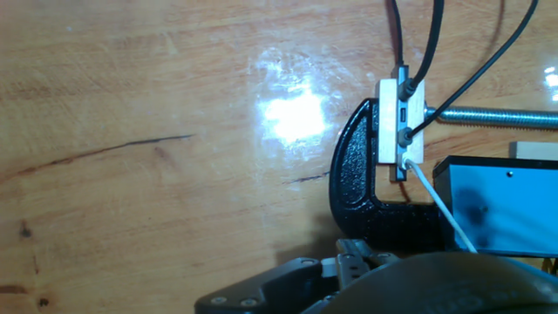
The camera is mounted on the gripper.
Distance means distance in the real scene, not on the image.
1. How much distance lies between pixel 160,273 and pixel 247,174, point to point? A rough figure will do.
about 13 cm
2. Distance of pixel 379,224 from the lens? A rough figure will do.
about 37 cm
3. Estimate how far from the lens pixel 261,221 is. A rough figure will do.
about 38 cm
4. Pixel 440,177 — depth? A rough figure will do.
about 35 cm
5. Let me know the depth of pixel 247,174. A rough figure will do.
about 39 cm
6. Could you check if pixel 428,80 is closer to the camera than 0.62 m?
yep
